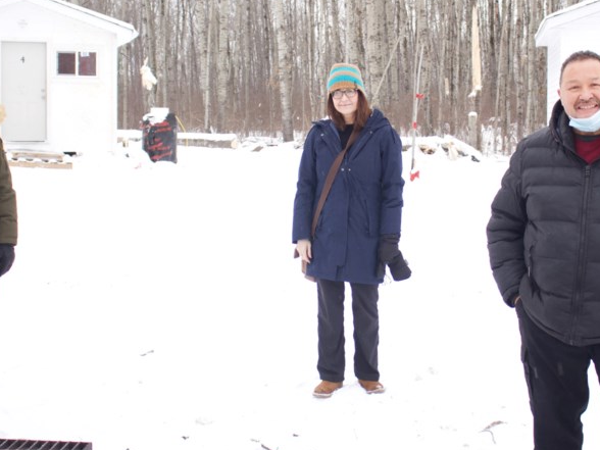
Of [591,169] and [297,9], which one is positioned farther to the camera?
[297,9]

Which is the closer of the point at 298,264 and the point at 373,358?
the point at 373,358

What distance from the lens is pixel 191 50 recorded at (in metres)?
40.7

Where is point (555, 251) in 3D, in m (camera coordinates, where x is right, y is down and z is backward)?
(1.02, 0.11, -2.86)

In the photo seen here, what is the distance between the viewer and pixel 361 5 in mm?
24006

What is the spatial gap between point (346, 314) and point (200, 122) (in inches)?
939

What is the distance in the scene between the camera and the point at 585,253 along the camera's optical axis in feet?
9.18

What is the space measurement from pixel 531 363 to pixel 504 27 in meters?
28.9

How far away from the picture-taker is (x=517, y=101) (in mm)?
25778

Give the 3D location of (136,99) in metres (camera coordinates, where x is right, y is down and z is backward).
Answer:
(-7.89, -6.08, -35.74)

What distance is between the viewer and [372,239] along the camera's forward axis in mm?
4656

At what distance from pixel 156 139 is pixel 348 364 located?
10.4m

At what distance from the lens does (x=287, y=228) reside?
9840 millimetres

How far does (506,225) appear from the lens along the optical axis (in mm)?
3097

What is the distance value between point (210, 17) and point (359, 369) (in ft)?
113

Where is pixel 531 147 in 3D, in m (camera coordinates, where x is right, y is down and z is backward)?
(0.98, -0.33, -3.01)

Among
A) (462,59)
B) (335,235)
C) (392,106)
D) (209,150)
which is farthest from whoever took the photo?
(462,59)

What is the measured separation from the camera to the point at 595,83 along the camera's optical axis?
2.79 m

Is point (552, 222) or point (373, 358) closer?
point (552, 222)

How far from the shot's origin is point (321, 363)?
483 cm

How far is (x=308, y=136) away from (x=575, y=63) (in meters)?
2.26

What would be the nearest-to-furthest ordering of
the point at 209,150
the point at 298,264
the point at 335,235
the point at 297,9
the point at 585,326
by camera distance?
the point at 585,326
the point at 335,235
the point at 298,264
the point at 209,150
the point at 297,9

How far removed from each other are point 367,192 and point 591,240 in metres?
2.02
